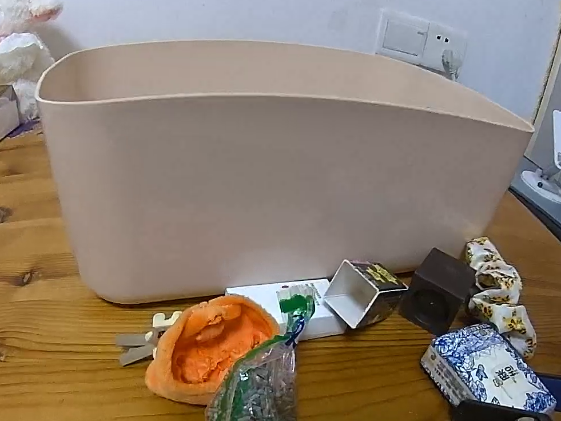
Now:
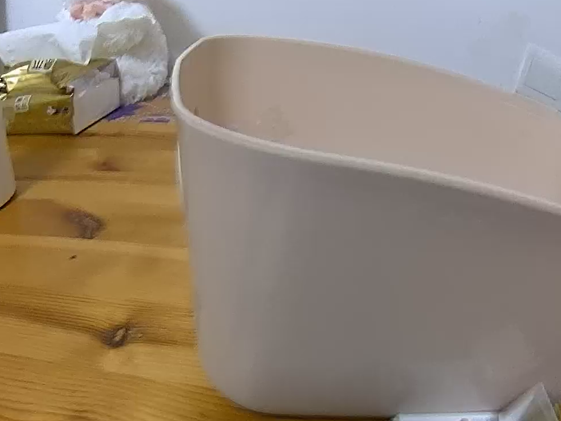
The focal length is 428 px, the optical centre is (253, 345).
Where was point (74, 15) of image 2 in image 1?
out of view
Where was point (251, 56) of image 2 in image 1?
[110, 61]
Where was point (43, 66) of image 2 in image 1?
out of view
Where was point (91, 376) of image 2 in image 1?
[7, 306]
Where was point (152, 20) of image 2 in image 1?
[41, 45]
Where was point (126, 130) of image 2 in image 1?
[26, 142]
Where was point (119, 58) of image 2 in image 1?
[15, 83]
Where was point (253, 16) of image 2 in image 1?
[128, 29]
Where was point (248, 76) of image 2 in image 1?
[109, 77]
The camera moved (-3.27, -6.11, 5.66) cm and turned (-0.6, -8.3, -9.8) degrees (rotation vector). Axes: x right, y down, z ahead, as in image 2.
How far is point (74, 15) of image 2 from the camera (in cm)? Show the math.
Same point in image 1: out of view, so can't triangulate
Depth by eye ~ 35.8 cm
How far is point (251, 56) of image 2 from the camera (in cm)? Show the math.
Same point in image 1: (110, 61)
Lens distortion: too large to triangulate
Depth by eye ~ 21.7 cm
